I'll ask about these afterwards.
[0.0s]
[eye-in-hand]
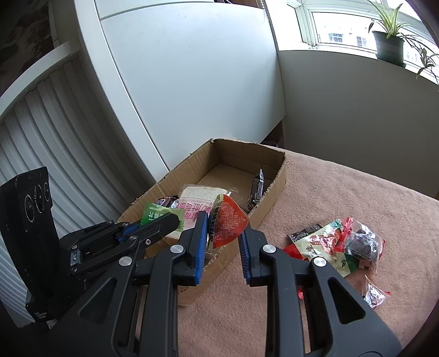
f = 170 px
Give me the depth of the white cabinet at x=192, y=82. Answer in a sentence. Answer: Its depth is about 13.2 inches.
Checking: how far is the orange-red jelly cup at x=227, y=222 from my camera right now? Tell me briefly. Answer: Roughly 3.9 inches.
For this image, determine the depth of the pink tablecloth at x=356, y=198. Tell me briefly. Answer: About 8.2 inches from the camera.
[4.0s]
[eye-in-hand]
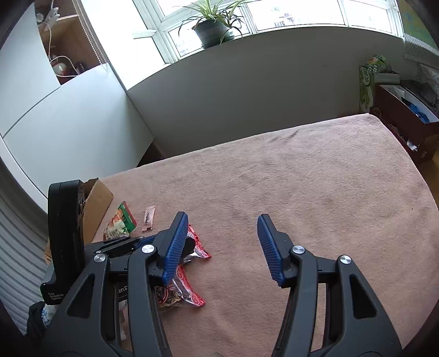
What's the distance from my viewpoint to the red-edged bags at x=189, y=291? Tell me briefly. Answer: Roughly 5.7 inches from the viewpoint.
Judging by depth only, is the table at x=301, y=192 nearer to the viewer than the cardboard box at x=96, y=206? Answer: yes
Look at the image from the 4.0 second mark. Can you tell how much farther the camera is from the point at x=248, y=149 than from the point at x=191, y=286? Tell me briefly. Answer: Looks like 5.3 inches.
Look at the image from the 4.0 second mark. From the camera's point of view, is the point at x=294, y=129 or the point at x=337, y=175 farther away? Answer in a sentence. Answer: It's the point at x=294, y=129.
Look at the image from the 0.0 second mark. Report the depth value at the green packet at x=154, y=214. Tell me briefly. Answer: Estimated at 5.8 inches.
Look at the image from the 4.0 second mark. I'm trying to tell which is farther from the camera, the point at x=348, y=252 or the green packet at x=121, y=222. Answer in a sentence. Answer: The green packet at x=121, y=222 is more distant.
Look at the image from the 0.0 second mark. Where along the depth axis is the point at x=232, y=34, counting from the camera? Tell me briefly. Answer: Depth: 14.3 inches.
